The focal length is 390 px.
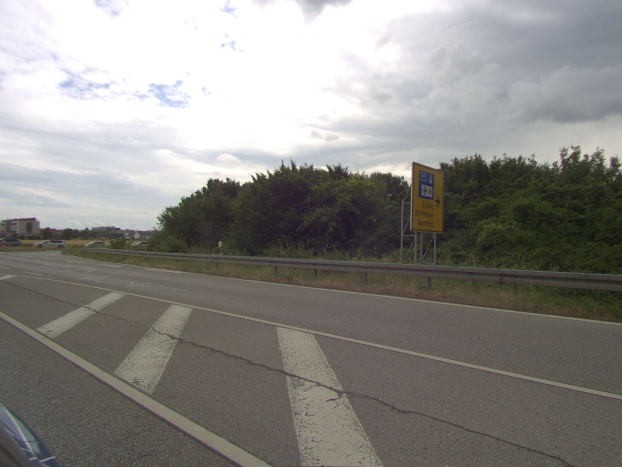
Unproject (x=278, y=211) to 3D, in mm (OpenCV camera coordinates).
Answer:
(-2017, -1322, 24400)

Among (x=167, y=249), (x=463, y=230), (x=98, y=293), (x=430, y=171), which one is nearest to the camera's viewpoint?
(x=98, y=293)

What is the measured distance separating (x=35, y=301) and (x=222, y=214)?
26718mm

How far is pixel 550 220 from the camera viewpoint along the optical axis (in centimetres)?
1697

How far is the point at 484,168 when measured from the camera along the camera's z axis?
21744mm

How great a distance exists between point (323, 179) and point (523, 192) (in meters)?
11.5

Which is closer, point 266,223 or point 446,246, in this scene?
point 446,246

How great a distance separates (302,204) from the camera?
79.1ft

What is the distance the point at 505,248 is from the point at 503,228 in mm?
904

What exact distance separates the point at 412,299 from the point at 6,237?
54.1m

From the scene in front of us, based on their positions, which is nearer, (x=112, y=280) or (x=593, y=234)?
(x=112, y=280)

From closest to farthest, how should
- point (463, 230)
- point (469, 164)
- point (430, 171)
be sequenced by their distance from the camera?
point (430, 171), point (463, 230), point (469, 164)

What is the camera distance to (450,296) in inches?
352

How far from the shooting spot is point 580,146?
65.7ft

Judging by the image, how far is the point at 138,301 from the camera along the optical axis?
9341mm

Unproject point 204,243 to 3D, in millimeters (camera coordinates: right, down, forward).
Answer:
(-9304, 869, 34177)

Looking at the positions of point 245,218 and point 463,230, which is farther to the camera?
point 245,218

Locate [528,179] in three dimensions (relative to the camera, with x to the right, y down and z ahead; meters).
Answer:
(11.76, -2.86, 20.64)

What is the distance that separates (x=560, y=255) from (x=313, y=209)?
44.1 feet

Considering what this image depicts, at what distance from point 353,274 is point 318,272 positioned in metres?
1.53

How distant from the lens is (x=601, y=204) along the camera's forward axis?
54.3 ft

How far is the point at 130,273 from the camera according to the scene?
17.5 metres

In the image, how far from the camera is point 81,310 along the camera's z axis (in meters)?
8.12
